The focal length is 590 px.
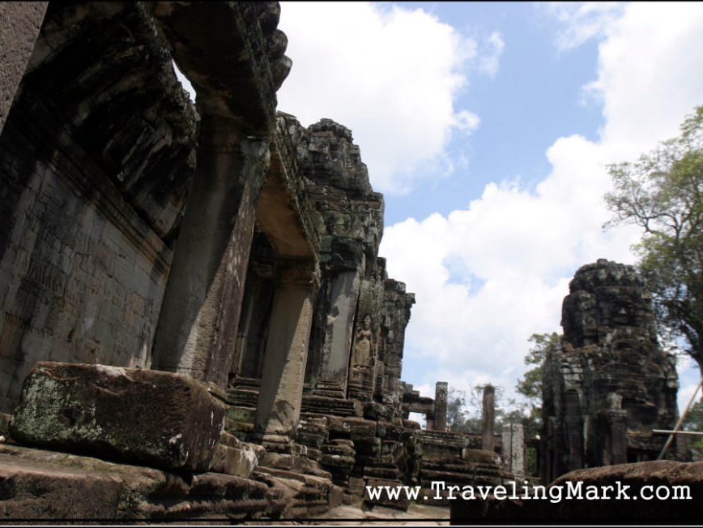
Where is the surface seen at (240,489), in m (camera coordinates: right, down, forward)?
(-0.67, 1.36, 3.52)

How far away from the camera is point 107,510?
2.16m

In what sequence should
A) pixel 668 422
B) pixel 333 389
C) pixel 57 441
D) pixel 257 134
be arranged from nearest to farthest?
1. pixel 57 441
2. pixel 257 134
3. pixel 333 389
4. pixel 668 422

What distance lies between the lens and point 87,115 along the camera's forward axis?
5.83 m

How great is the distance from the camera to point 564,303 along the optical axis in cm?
3261

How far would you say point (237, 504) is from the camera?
135 inches

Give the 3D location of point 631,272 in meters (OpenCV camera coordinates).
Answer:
(13.90, 0.44, 29.93)

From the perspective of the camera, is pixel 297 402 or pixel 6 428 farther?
pixel 297 402

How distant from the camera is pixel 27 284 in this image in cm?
554

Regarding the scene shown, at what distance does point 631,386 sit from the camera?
2718 cm

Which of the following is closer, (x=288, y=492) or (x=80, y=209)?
(x=288, y=492)

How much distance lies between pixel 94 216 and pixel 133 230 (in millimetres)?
834

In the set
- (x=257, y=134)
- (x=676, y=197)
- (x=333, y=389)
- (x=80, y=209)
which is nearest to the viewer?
(x=257, y=134)

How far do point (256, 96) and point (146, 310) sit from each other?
4342mm

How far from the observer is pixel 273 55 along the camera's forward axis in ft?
16.5

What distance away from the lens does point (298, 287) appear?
8.09 meters

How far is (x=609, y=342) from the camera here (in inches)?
1126

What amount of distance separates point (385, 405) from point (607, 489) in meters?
9.75

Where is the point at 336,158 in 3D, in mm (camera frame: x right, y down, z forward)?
(-394, -2712, 15180)

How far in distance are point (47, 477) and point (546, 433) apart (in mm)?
30009

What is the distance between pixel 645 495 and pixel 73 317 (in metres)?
5.61

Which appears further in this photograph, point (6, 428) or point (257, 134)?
point (257, 134)

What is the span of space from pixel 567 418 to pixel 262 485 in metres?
25.8
